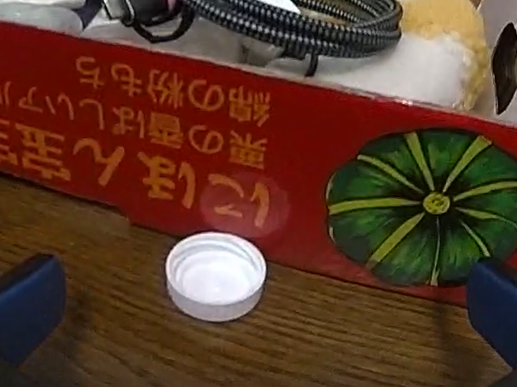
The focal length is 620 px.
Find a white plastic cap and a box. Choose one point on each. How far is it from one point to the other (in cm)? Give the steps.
White plastic cap: at (213, 270), depth ~ 18.0 cm
Box: at (342, 184), depth ~ 17.2 cm
Gap across the image ~ 4.6 cm
Depth gap = 18.0 - 17.2 = 0.8 cm
Distance = sqrt(gap across the image**2 + depth gap**2) = sqrt(4.6**2 + 0.8**2) = 4.7 cm
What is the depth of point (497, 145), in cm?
15.3
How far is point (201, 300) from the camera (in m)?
0.172
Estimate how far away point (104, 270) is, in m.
0.189
